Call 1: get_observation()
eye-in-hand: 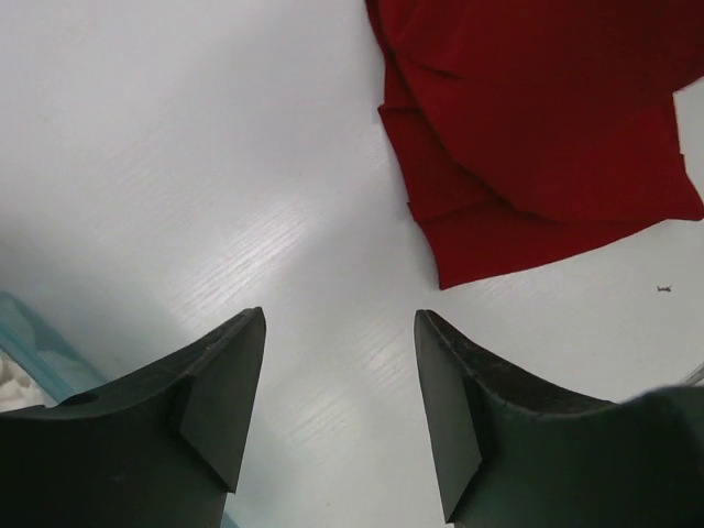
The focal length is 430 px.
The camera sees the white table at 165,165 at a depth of 311 mm.
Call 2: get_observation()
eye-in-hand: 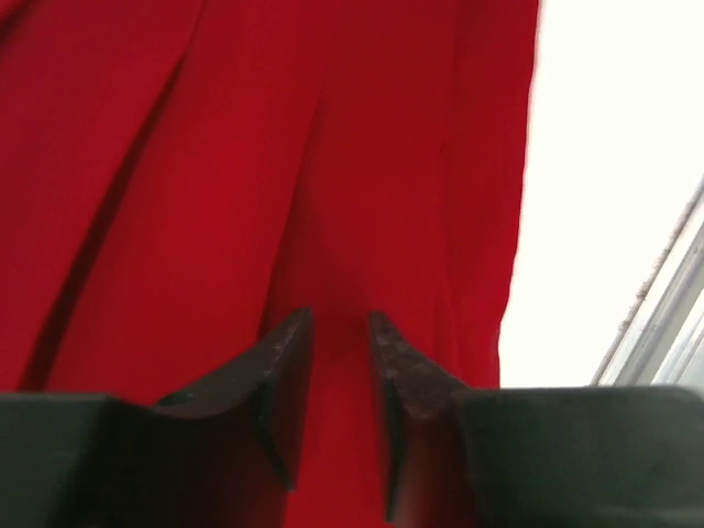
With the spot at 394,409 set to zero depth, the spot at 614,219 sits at 166 mm.
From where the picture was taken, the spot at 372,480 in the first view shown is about 332 mm away.
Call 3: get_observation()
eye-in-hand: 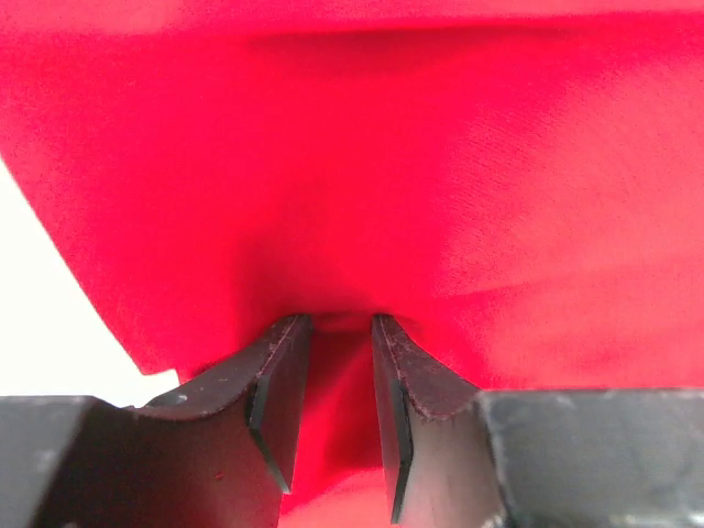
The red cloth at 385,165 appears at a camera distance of 120 mm.
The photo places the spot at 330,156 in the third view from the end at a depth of 319 mm.
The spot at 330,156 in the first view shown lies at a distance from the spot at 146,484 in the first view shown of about 278 mm.
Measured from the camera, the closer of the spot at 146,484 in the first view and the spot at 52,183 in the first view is the spot at 146,484 in the first view.
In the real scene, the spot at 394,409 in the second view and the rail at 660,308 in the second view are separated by 252 mm, point to point.
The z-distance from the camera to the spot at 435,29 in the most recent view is 103 mm.
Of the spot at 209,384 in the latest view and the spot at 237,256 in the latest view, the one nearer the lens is the spot at 209,384 in the latest view.
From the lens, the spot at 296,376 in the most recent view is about 121 mm away.
